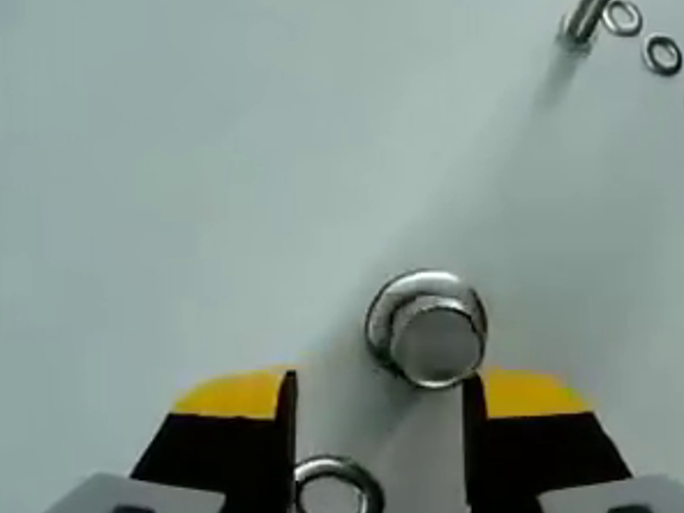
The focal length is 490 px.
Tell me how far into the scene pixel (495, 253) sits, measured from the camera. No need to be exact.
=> I'd estimate 16cm.
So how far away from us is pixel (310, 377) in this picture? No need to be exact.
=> Approximately 17cm.
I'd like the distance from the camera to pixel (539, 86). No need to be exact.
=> The camera is 16cm from pixel (539, 86).
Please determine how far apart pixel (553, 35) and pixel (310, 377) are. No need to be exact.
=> 16cm or so.
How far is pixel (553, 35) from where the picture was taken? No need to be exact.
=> I'd estimate 16cm.
